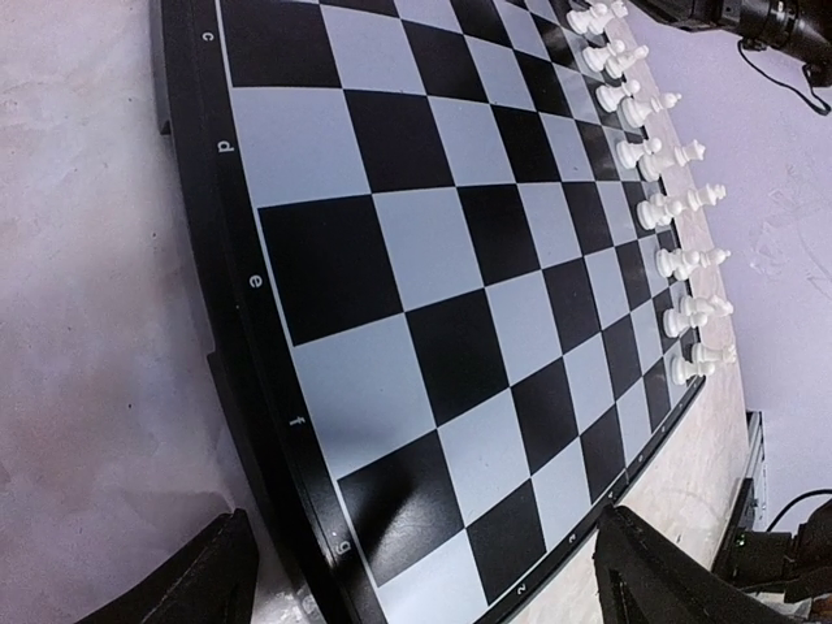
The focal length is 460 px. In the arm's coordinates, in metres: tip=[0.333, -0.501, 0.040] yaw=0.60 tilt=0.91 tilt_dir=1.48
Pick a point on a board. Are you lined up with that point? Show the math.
Board: at (437, 298)
Spot straight below the gripper: (375, 524)
Offset right in the picture ≈ 0.023 m
Offset up in the picture ≈ 0.062 m
Picture right, in the arm's axes = (cos(yaw), sin(yaw)) = (cos(0.60), sin(0.60)) = (0.825, 0.565)
Picture up, in the arm's axes = (-sin(yaw), cos(yaw)) = (-0.565, 0.825)
Move = offset right × picture right + offset up × picture up = 0.023 × (0.825, 0.565) + 0.062 × (-0.565, 0.825) = (-0.016, 0.064) m
Goal = tip + move = (0.333, -0.501) + (-0.016, 0.064) = (0.317, -0.437) m
Distance to move = √((-0.016)² + 0.064²) = 0.066 m
Lined up (within 0.02 m)? 0.066 ≥ 0.02, so no
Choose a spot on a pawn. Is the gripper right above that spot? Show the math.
Pawn: at (611, 96)
Spot straight below the gripper: (375, 524)
Offset right in the picture ≈ 0.178 m
Offset up in the picture ≈ 0.218 m
Picture right, in the arm's axes = (cos(yaw), sin(yaw)) = (cos(0.60), sin(0.60)) = (0.825, 0.565)
Picture up, in the arm's axes = (-sin(yaw), cos(yaw)) = (-0.565, 0.825)
Move = offset right × picture right + offset up × picture up = 0.178 × (0.825, 0.565) + 0.218 × (-0.565, 0.825) = (0.024, 0.280) m
Goal = tip + move = (0.333, -0.501) + (0.024, 0.280) = (0.357, -0.221) m
Distance to move = √(0.024² + 0.280²) = 0.281 m
Lined up (within 0.02 m)? 0.281 ≥ 0.02, so no
